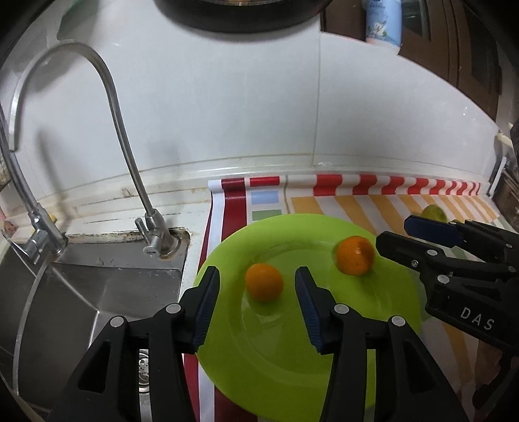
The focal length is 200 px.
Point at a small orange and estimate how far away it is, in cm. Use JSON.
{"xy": [263, 282], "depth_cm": 15.9}
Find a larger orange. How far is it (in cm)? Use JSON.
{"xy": [354, 255], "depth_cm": 17.1}
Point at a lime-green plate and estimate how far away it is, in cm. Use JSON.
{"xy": [276, 357], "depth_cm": 13.2}
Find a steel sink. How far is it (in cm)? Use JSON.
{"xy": [97, 292], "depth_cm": 19.8}
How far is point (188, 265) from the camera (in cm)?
22.0
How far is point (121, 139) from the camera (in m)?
0.146
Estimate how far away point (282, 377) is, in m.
0.115
